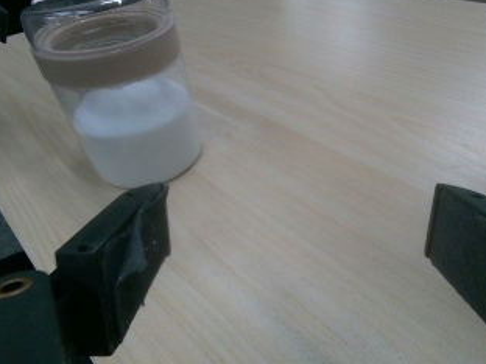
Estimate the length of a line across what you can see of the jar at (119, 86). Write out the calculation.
Real size ≈ 7.4 cm
Edge pixels: (60, 102), (185, 69)
Size in pixels = √((185 − 60)² + (102 − 69)²) = 129 px
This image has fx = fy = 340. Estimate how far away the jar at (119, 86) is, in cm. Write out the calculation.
Distance = focal length × real size ÷ size in pixels = 340 × 7.4 ÷ 129 = 19.5 cm
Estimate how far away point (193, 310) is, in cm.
16.5
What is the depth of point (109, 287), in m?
0.065
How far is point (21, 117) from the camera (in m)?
0.317
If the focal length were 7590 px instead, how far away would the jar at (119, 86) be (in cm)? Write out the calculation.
Distance = focal length × real size ÷ size in pixels = 7590 × 7.4 ÷ 129 = 435.4 cm
